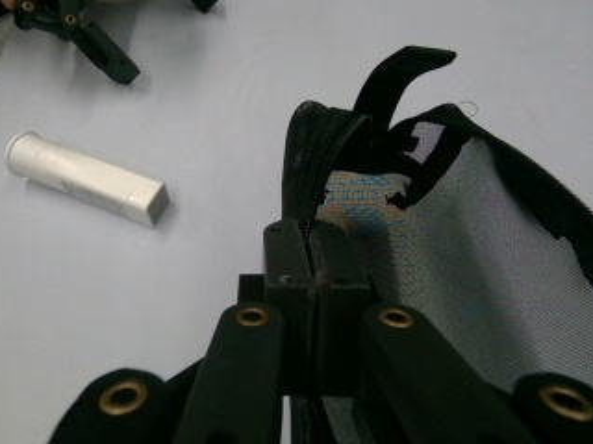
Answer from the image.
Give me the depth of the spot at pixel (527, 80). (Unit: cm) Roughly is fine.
28 centimetres
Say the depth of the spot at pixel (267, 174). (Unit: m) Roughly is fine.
0.23 metres
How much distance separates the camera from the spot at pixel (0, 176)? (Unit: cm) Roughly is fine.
22 centimetres
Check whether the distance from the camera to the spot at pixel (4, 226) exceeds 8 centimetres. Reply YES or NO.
YES
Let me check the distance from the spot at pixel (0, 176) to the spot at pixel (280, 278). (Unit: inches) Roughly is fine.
9 inches
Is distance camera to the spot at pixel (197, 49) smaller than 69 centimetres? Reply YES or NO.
YES
